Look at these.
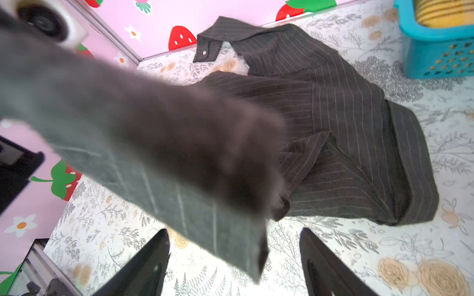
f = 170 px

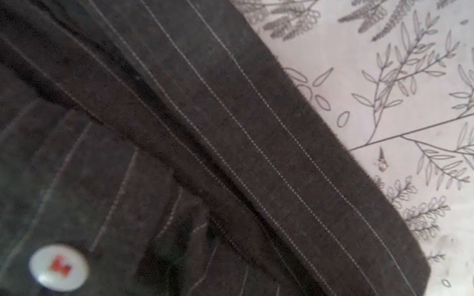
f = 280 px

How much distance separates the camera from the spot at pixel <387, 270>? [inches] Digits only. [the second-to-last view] 7.8
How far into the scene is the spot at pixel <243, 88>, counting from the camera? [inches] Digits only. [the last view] 4.0
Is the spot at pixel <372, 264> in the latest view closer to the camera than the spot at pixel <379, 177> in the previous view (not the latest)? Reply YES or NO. YES.
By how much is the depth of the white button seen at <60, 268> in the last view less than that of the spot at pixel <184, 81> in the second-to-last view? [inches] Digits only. 18.1
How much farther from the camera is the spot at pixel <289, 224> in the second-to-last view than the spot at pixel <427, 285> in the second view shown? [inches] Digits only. 6.2
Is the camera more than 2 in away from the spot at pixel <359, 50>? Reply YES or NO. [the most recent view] YES.
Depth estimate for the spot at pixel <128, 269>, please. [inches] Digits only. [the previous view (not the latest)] 2.6
